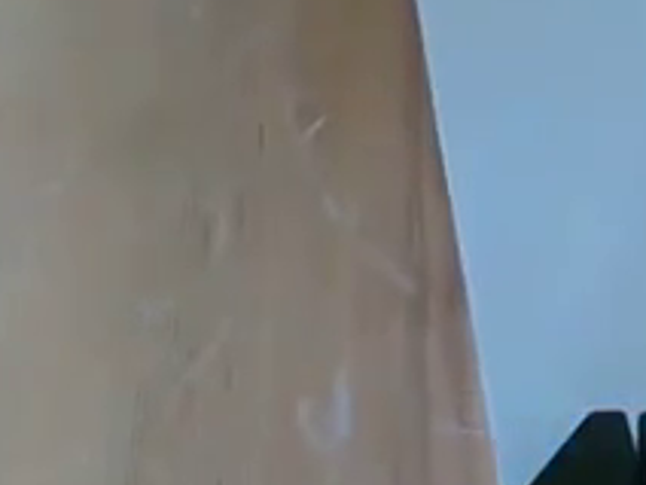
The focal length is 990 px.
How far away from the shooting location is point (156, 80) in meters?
0.246

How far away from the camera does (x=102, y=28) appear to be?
0.863 ft

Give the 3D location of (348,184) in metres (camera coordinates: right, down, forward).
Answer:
(0.006, -0.012, 0.210)

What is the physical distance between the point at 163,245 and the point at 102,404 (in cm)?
3.6

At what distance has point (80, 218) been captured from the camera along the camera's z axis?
227mm

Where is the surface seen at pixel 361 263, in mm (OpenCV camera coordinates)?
(8, 4, 198)

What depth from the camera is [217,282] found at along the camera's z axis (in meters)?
0.205

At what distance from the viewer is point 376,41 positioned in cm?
23.4

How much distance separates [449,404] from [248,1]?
12.5 cm

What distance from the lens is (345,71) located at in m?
0.230

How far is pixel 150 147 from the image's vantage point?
0.766 feet

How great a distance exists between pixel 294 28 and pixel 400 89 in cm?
3.6

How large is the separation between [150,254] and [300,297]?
3.6cm

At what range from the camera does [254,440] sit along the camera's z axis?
0.595ft

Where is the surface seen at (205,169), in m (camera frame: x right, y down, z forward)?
(-0.024, -0.015, 0.225)

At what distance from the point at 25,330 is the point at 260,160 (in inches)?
2.27

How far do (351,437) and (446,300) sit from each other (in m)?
0.032

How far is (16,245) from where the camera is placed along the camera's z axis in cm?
22.7
